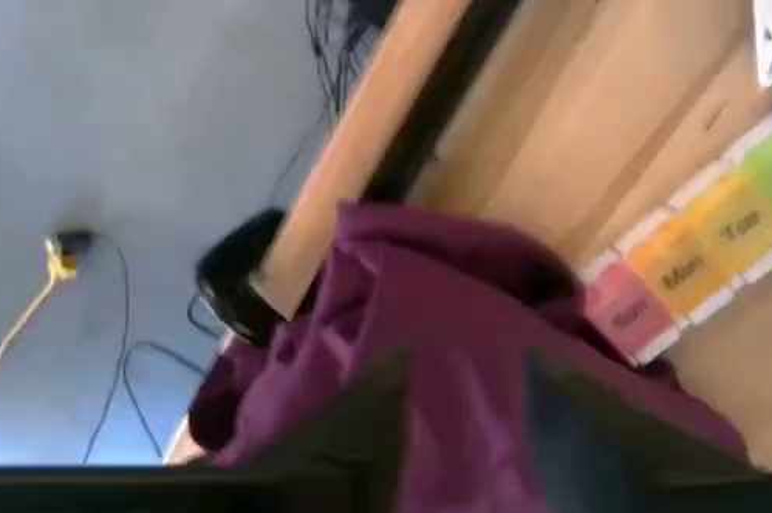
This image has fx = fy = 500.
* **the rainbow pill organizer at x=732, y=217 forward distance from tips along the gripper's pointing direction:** 0.126 metres
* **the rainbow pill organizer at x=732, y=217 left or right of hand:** right
